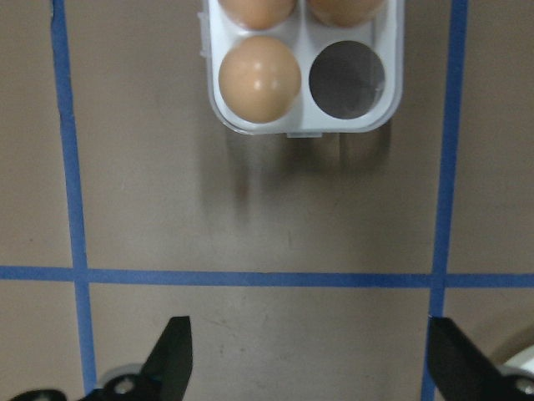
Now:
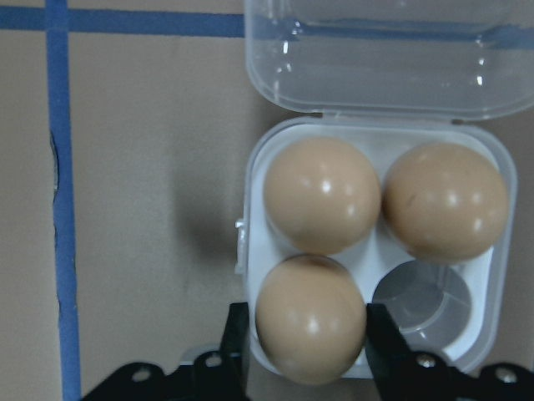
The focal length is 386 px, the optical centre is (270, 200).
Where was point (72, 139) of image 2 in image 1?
out of view
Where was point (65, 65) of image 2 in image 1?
out of view
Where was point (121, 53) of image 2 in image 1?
out of view
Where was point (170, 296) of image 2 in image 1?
[159, 109]
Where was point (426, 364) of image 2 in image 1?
on the gripper
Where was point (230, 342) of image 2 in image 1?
on the gripper
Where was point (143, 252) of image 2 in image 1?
[136, 73]
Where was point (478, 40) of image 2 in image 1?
out of view
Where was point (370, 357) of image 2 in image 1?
on the gripper
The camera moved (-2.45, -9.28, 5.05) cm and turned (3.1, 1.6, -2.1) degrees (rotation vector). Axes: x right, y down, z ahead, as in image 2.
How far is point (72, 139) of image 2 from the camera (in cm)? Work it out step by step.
In image 1: out of view, so can't triangulate
Depth: about 17.8 cm
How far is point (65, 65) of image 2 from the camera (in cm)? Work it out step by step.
In image 1: out of view, so can't triangulate
Depth: about 17.3 cm
